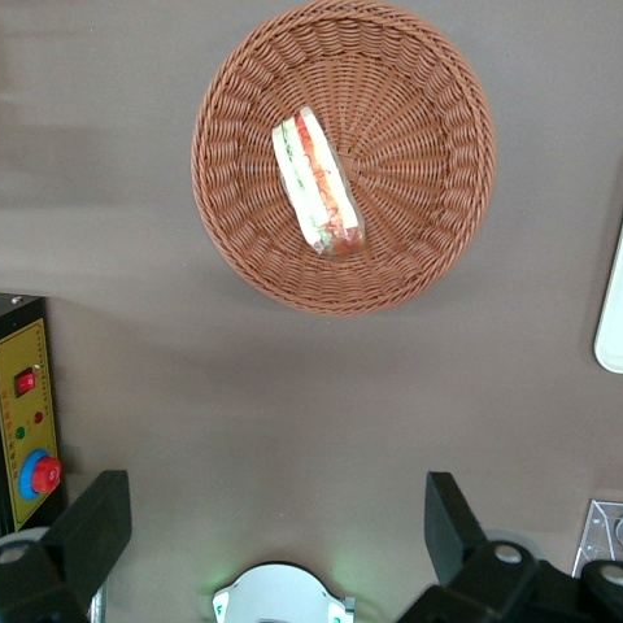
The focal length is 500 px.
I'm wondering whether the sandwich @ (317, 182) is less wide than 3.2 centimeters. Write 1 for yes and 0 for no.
0
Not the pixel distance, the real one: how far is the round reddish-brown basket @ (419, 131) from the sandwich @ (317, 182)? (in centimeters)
Straight line: 13.8 centimeters.
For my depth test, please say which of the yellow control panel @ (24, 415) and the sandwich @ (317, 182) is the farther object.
I think the yellow control panel.
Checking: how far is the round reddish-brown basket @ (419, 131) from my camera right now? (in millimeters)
Maybe 513 millimeters.
